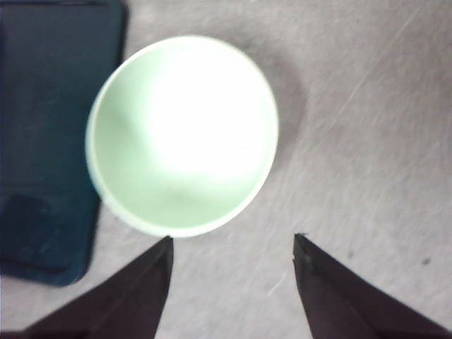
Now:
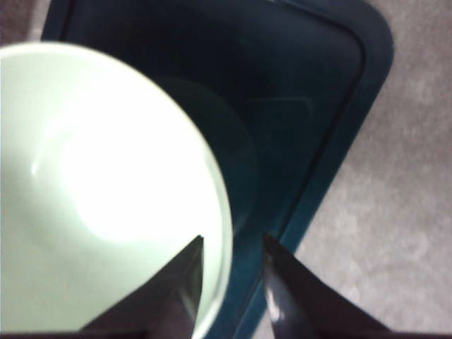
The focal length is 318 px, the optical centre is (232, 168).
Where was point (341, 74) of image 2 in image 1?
[105, 24]
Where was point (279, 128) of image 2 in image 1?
[85, 59]
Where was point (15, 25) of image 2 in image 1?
out of view
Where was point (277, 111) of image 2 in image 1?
[82, 52]
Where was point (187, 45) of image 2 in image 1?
[37, 38]
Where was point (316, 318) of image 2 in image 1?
on the gripper
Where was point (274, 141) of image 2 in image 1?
[84, 66]
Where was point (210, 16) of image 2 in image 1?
[44, 23]
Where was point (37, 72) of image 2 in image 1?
out of view
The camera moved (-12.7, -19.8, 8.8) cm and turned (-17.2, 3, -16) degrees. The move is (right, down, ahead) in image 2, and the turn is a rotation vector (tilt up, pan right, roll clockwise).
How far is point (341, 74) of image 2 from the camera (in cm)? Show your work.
In image 1: (105, 24)
Lens distortion: small
Corrected for the turn = (105, 24) rotated by (17.2, -3, 16) degrees = (124, -162)
Disparity in y = -162 - 74 = -236 px
Pixels from centre = -162 - 168 = -330 px
Depth = (focal length * move down - pixels from centre * move ahead) / disparity = (318 * (-19.8) - (-330) * 8.8) / (-236) = (-6296.4 - (-2904)) / (-236) = -3392.4 / (-236) = 14.4 cm
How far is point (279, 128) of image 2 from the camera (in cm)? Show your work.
In image 1: (85, 59)
Lens distortion: small
Corrected for the turn = (85, 59) rotated by (17.2, -3, 16) degrees = (92, -119)
Disparity in y = -119 - 128 = -247 px
Pixels from centre = -119 - 168 = -287 px
Depth = (focal length * move down - pixels from centre * move ahead) / disparity = (318 * (-19.8) - (-287) * 8.8) / (-247) = (-6296.4 - (-2525.6)) / (-247) = -3770.8 / (-247) = 15.3 cm
